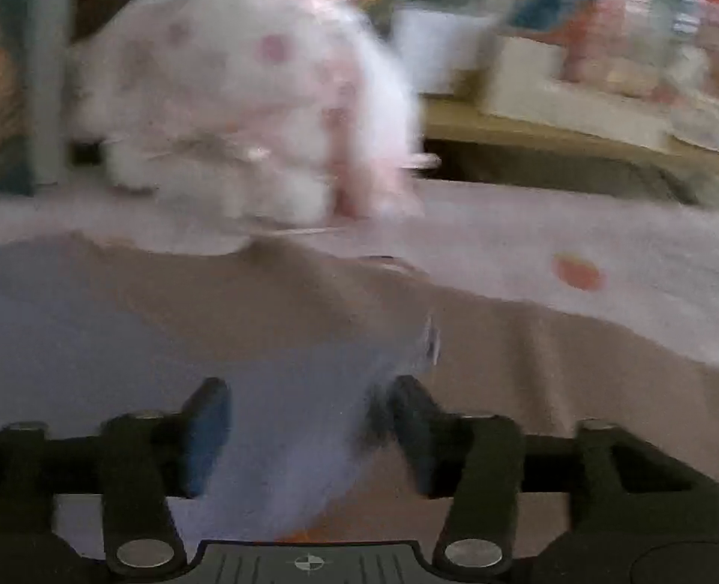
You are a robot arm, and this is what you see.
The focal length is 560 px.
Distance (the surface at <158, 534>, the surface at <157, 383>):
7.6 in
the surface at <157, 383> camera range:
9.6 in
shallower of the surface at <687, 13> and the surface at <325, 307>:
the surface at <325, 307>
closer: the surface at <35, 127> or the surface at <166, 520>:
the surface at <166, 520>
